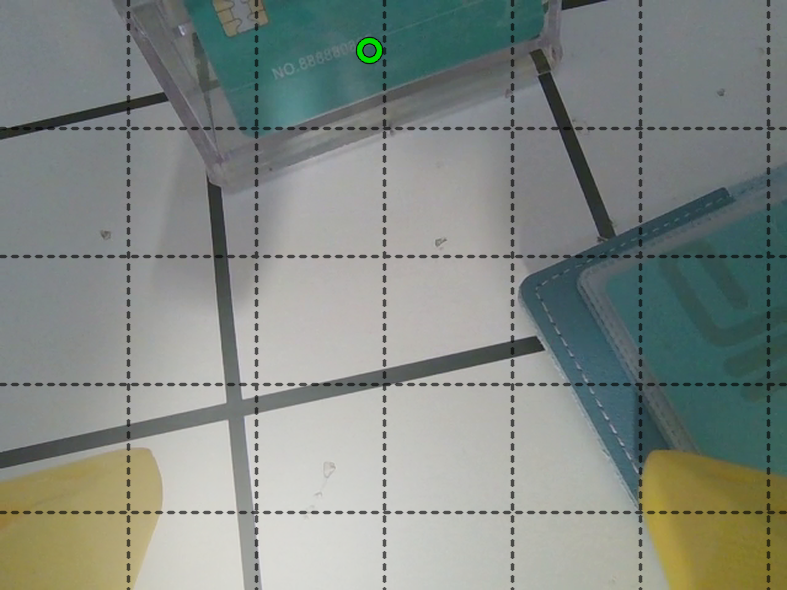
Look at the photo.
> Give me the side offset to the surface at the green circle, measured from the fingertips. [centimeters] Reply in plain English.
That's 0.7 cm to the left.
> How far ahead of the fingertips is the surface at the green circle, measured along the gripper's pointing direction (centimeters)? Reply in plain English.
7.1 cm in the pointing direction.
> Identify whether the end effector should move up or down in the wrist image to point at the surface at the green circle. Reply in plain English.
Shift up, then it points at the surface at the green circle.
